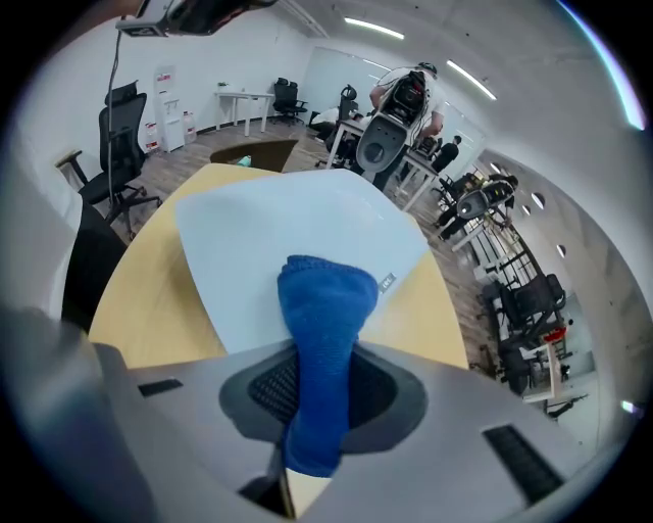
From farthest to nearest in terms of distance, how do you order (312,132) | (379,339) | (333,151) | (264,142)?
(312,132), (333,151), (264,142), (379,339)

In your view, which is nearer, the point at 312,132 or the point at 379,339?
the point at 379,339

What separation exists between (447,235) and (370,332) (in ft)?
9.087

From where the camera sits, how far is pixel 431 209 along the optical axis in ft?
9.347

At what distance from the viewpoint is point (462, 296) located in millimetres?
1577

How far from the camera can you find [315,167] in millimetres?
2084

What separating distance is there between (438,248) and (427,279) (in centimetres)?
218.1

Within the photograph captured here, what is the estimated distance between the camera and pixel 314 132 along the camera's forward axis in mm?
3336

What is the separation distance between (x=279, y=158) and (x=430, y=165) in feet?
5.655

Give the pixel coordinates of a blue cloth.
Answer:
(320, 336)

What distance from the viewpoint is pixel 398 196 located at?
8.212ft

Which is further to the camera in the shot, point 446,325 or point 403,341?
point 446,325

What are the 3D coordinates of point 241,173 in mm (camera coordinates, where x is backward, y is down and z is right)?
(-313, -218, -213)

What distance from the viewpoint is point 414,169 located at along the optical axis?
1.976 m

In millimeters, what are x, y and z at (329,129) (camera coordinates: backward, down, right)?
(-2744, -2919, -3)

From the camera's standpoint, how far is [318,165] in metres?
2.105

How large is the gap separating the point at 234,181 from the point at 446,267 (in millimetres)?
2344

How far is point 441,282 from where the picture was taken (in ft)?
1.008
